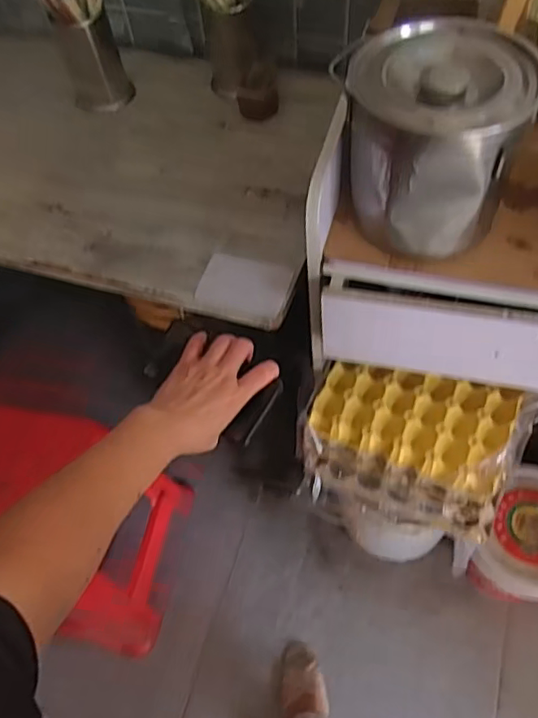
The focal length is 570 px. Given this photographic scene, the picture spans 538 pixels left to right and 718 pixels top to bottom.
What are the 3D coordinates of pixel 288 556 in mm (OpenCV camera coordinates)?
(45, 463, 1351)

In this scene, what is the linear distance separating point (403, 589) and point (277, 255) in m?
0.830

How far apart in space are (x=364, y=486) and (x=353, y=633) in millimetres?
516

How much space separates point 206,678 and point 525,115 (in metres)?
1.203

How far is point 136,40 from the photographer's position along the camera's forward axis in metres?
1.201

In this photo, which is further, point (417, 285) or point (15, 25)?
point (15, 25)

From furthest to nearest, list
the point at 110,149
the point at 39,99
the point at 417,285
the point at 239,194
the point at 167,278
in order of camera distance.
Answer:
the point at 39,99 > the point at 110,149 > the point at 239,194 > the point at 167,278 > the point at 417,285

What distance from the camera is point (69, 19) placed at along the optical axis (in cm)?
96.5

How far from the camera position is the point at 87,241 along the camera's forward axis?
0.912 metres

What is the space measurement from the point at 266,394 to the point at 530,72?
44.0cm

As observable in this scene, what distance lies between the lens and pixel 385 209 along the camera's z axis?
2.215ft

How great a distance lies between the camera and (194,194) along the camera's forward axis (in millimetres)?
962

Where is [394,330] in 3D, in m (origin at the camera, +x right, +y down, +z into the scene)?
(0.169, -0.038, 0.766)

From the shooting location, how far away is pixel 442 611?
3.986 ft

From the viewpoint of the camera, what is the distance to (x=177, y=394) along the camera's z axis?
534 mm

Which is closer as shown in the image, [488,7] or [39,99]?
[488,7]

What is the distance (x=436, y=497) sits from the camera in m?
0.856

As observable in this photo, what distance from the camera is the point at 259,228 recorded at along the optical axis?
2.927ft

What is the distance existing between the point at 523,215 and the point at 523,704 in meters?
0.965

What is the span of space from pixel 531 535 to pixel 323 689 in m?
0.520

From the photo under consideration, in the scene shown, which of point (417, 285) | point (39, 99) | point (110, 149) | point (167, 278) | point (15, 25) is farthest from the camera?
point (15, 25)

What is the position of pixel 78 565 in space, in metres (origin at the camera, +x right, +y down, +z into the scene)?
(-0.122, 0.132, 0.372)

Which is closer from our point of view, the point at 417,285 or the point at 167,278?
the point at 417,285
